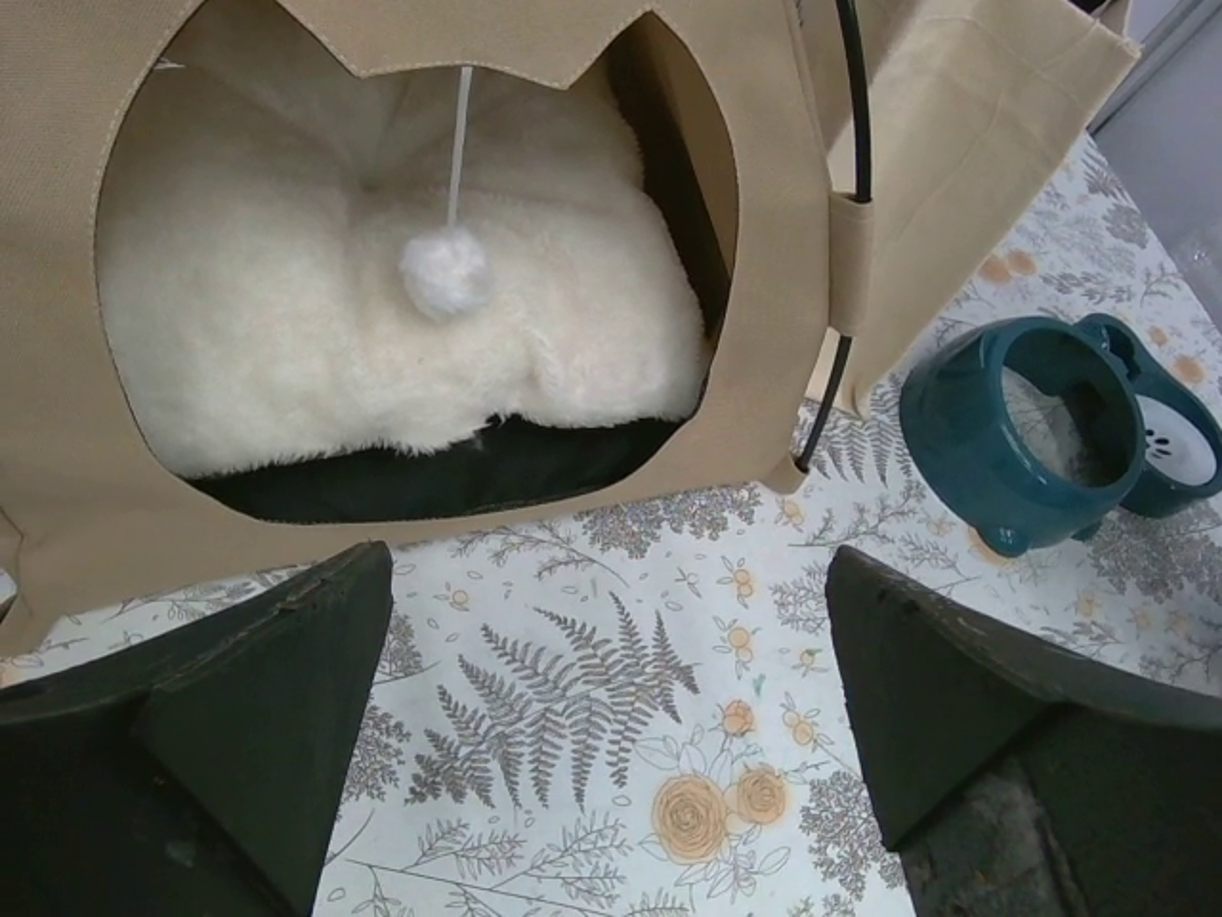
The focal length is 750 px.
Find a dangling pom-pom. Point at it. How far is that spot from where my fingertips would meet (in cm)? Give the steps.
Where the fingertips would meet: pixel (604, 562), depth: about 14.9 cm
Dangling pom-pom: pixel (443, 266), depth: about 30.8 cm
Forward = object depth - fingertip depth = 30.8 - 14.9 = 15.9 cm
Right of the fingertips: about -6.8 cm
Down from the fingertips: about -10.2 cm
Total distance = sqrt(forward^2 + right^2 + down^2) = sqrt(15.9^2 + (-6.8)^2 + (-10.2)^2) = 20.1 cm
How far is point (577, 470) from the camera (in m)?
0.420
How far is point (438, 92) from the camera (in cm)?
41.1
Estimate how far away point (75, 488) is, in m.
0.266
